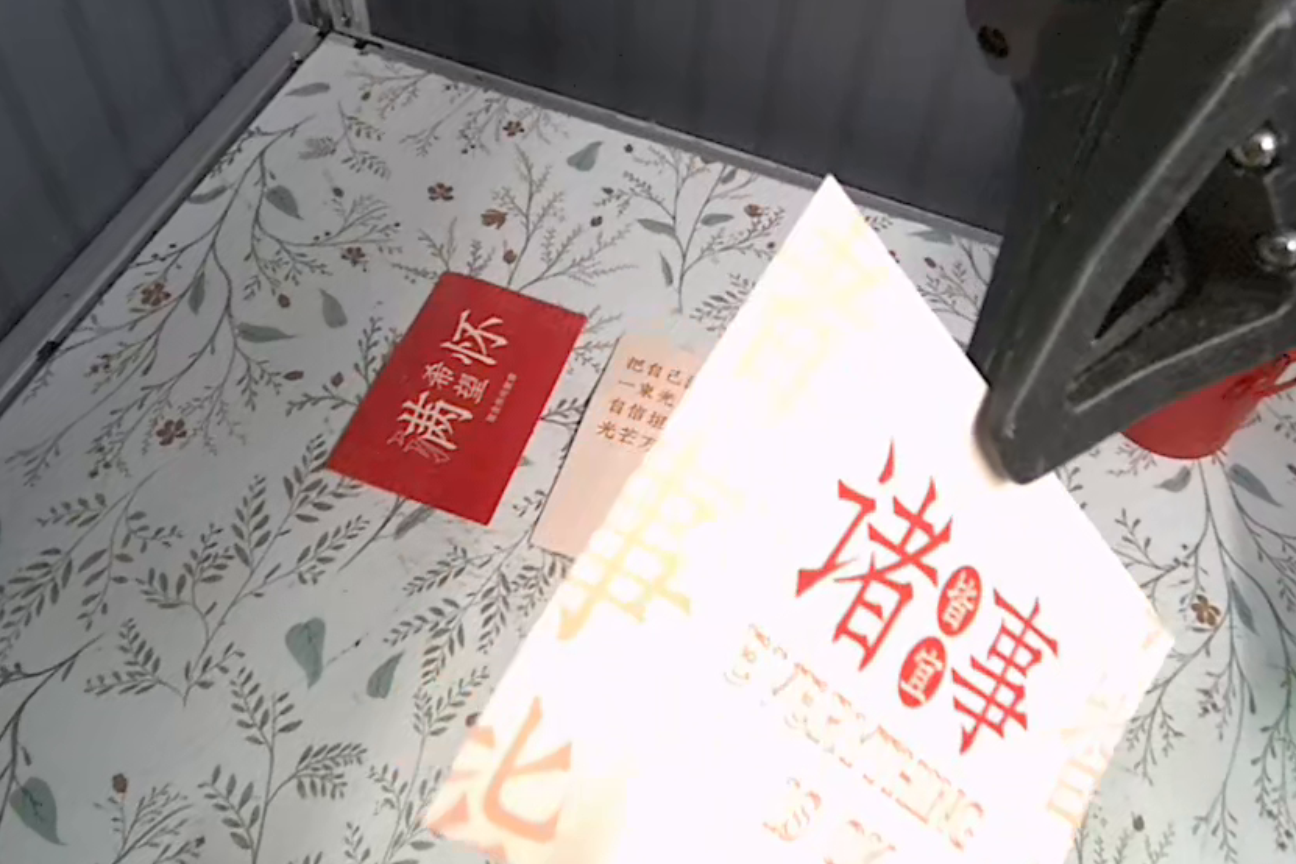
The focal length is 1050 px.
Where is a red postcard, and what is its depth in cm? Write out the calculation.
Position in the image: (456, 395)
Endpoints: (405, 500), (508, 290)
Size in pixels = sqrt((508 - 405)^2 + (500 - 290)^2) = 234 px
Actual size ≈ 13.7 cm
Depth = focal length * actual size / size in pixels = 1050 * 13.7 / 234 = 61.5 cm
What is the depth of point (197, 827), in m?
0.45
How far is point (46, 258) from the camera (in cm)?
60.7
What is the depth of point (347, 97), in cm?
71.7
